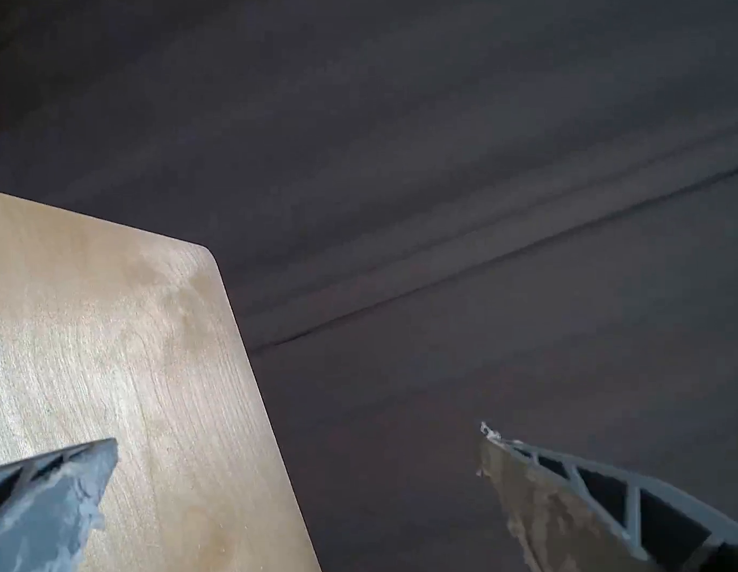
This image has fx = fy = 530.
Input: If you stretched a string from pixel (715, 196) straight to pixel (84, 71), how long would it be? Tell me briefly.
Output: Best guess: 1411 mm.
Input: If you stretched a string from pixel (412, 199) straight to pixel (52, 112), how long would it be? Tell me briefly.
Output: Best guess: 920 mm.
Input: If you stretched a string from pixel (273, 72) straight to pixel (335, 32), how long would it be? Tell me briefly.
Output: Best guess: 157 mm.
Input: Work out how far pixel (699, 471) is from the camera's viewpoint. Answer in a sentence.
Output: That's 940 mm.
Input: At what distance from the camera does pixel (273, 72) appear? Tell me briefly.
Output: About 1110 mm.
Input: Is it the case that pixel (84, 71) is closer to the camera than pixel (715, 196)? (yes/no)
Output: no
